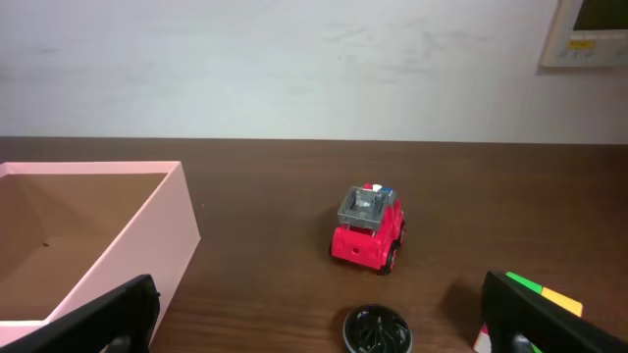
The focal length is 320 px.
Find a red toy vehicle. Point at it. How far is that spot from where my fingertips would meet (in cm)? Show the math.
Where the fingertips would meet: at (310, 292), depth ≈ 9.5 cm
Red toy vehicle: at (369, 234), depth ≈ 29.7 cm
Forward = object depth − fingertip depth = 29.7 − 9.5 = 20.2 cm
Right of the fingertips ≈ 5.5 cm
Down from the fingertips ≈ 2.1 cm
Total distance = √(forward² + right² + down²) = √(20.2² + 5.5² + 2.1²) = 21.0 cm
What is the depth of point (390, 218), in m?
0.314
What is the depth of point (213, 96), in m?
0.608
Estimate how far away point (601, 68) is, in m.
0.525
